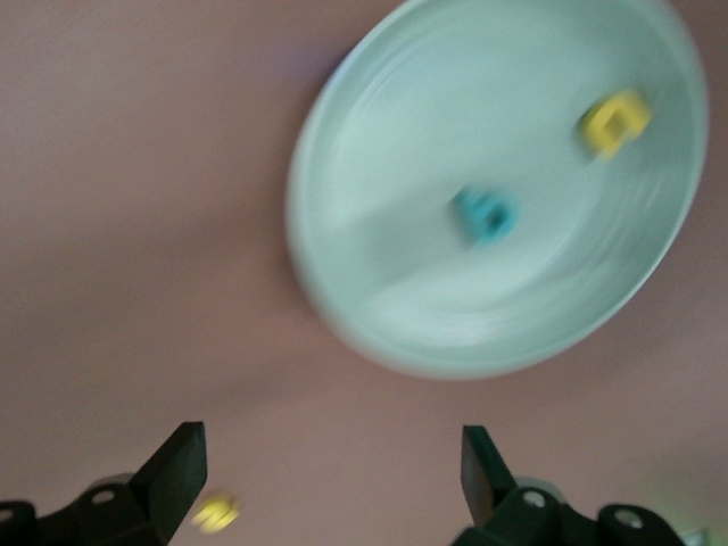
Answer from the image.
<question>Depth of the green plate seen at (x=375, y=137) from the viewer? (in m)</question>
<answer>0.209m</answer>
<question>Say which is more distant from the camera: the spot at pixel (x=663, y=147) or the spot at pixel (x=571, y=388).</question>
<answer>the spot at pixel (x=571, y=388)</answer>
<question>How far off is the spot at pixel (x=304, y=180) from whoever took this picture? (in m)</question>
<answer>0.194m</answer>
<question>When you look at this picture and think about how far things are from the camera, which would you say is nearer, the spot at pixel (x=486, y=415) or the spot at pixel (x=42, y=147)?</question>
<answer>the spot at pixel (x=42, y=147)</answer>
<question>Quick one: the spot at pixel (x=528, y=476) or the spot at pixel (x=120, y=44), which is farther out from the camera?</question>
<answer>the spot at pixel (x=528, y=476)</answer>
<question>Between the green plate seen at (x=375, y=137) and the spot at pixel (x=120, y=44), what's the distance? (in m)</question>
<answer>0.116m</answer>
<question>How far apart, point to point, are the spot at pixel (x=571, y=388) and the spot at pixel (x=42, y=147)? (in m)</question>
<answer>0.343m</answer>
